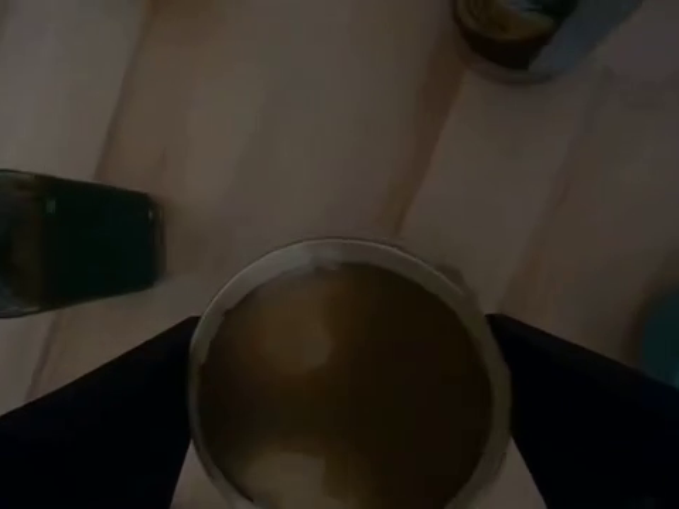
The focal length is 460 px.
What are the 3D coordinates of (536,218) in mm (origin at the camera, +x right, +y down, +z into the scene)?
(76, -14, 183)

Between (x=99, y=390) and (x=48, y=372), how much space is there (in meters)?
0.19

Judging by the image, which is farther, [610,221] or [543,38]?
[610,221]

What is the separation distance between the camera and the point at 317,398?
0.09 m

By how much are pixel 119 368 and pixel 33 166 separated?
184 mm

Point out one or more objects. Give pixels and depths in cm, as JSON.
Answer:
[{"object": "tan-topped jar", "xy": [344, 375], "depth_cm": 9.1}]

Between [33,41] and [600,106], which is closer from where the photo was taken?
[600,106]

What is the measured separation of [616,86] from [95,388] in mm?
196

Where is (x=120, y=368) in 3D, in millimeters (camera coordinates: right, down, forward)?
(-36, 19, 73)

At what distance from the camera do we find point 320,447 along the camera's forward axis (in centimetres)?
9.1

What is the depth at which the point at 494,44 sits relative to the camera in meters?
0.15

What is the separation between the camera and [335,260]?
0.09m

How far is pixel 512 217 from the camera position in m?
0.18

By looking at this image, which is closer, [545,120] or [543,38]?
[543,38]

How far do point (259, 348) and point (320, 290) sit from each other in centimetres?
1.7

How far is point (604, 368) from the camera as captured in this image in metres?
0.08

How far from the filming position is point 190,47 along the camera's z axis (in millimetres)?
196

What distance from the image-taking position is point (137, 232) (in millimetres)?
176
